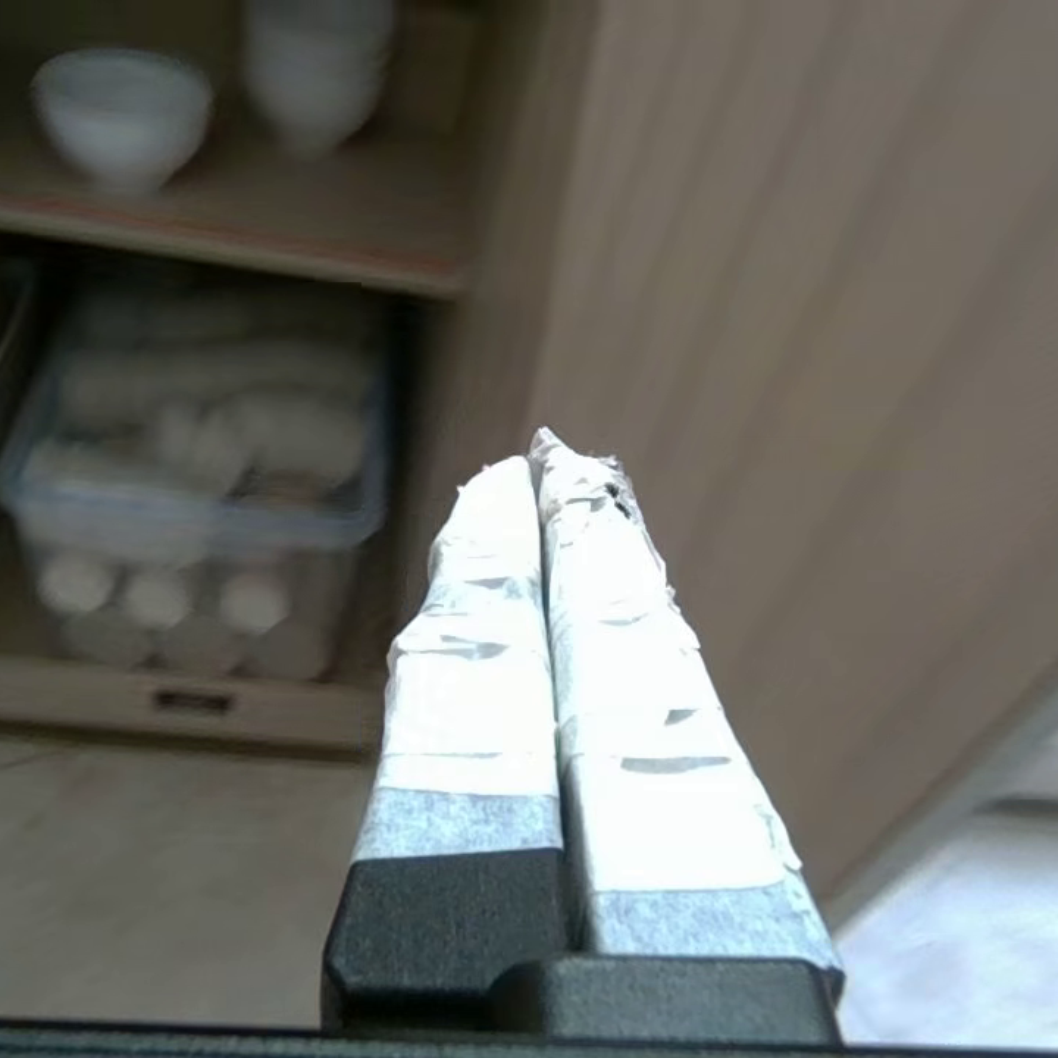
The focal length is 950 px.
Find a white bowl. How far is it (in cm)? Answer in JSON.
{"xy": [125, 100], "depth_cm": 72.0}
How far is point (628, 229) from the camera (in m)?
0.365
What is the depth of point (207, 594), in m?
0.847
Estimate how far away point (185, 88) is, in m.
0.717
